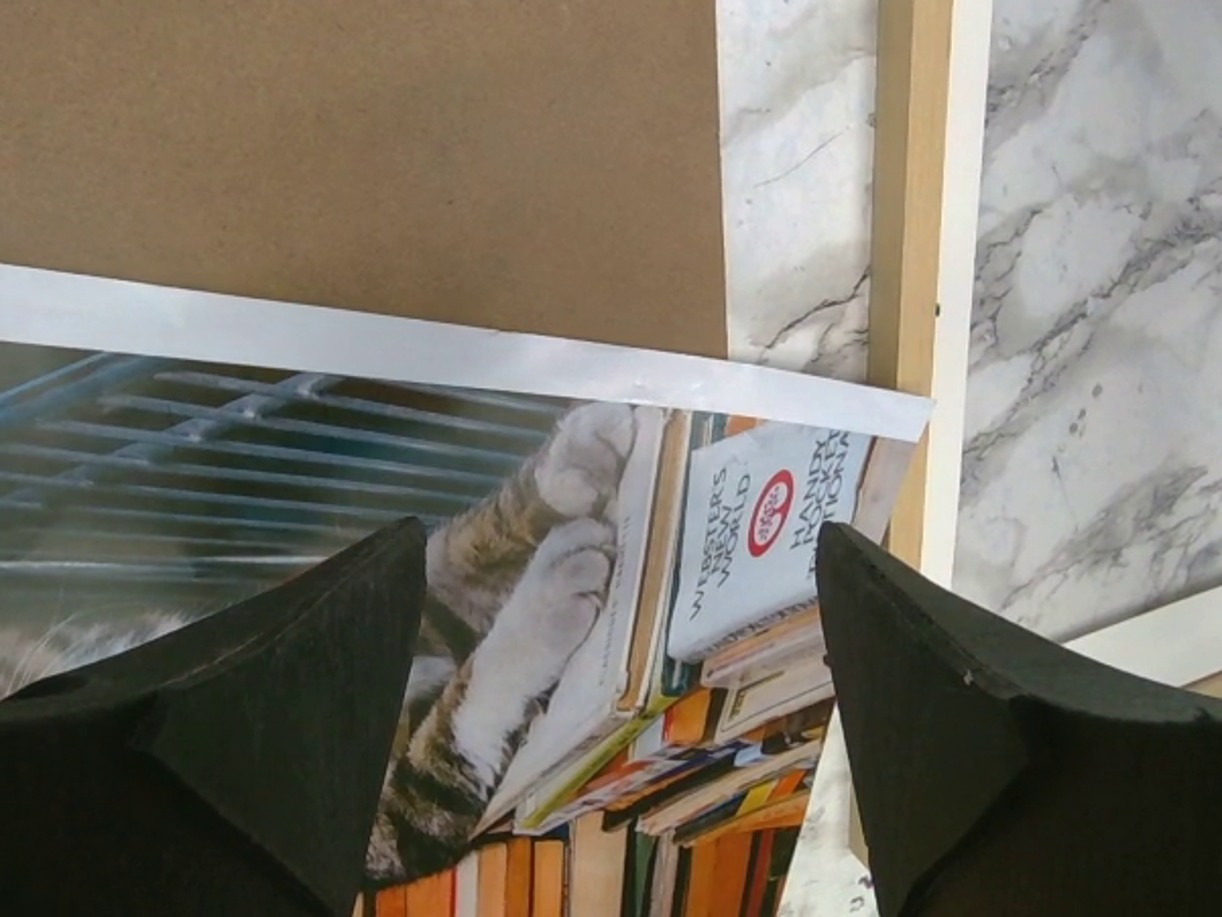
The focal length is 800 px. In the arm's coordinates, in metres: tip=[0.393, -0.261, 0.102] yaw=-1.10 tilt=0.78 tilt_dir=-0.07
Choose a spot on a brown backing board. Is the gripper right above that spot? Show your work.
Brown backing board: at (438, 129)
Going straight down, the gripper lands at: (498, 448)
Error right in the image ≈ -0.011 m
Error up in the image ≈ 0.082 m
Image right, in the arm's axes = (cos(yaw), sin(yaw)) = (cos(-1.10), sin(-1.10)) = (0.454, -0.891)
Image up, in the arm's axes = (-sin(yaw), cos(yaw)) = (0.891, 0.454)
Move = error right × image right + error up × image up = -0.011 × (0.454, -0.891) + 0.082 × (0.891, 0.454) = (0.068, 0.047) m
Goal = tip + move = (0.393, -0.261) + (0.068, 0.047) = (0.461, -0.214) m
Distance to move = √(0.068² + 0.047²) = 0.083 m
Lined up (within 0.02 m)? 0.083 ≥ 0.02, so no
